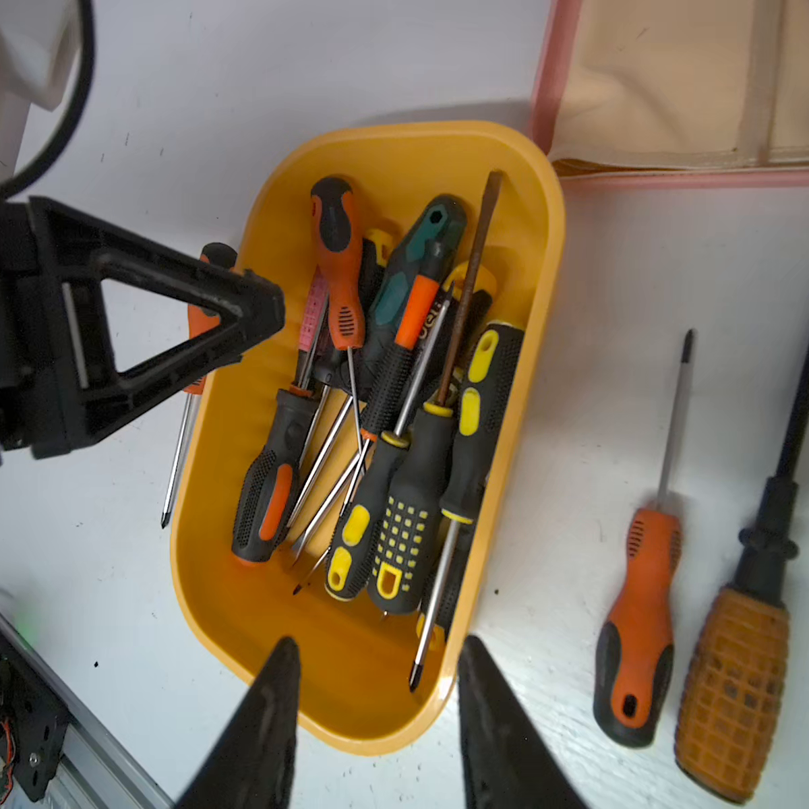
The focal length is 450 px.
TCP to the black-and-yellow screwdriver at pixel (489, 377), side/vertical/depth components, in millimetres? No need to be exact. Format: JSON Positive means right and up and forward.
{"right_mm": 49, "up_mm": 10, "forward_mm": 115}

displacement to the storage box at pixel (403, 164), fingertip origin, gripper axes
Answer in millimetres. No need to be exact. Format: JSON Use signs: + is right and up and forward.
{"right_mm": 14, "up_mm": 85, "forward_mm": 184}

